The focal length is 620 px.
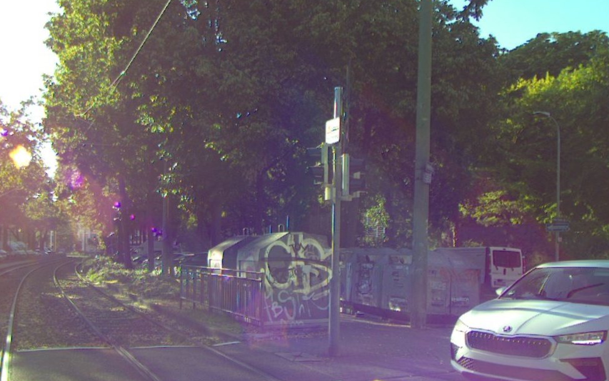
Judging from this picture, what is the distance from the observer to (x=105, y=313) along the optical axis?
1380 centimetres

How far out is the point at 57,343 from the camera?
828 centimetres

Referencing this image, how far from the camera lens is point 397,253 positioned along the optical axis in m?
13.9

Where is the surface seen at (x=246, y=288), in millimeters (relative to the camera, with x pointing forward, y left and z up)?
(11843, 1129, -1816)

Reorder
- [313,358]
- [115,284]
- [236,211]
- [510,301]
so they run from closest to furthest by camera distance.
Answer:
1. [510,301]
2. [313,358]
3. [115,284]
4. [236,211]

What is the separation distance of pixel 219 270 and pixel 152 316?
1857 millimetres

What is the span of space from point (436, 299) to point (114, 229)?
32.8 meters

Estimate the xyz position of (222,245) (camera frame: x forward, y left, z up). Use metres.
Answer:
(13.35, 1.80, -1.15)

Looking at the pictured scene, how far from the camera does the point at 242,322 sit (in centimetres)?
1080

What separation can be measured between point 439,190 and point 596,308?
27137mm

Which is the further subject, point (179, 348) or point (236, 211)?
point (236, 211)

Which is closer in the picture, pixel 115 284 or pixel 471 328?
pixel 471 328

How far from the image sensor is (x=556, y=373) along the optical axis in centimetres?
737

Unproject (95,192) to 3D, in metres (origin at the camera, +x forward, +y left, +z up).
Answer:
(53.52, 18.81, -0.05)

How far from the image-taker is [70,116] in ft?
86.9

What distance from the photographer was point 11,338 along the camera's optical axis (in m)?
8.78

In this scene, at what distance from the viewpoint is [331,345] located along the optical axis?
353 inches

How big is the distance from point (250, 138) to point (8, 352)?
10.4 meters

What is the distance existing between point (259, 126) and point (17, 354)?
10.1 m

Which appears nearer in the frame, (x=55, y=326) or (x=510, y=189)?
(x=55, y=326)

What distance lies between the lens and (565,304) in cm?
701

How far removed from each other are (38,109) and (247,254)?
1960cm

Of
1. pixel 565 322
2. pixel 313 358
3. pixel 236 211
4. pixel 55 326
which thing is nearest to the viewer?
pixel 565 322
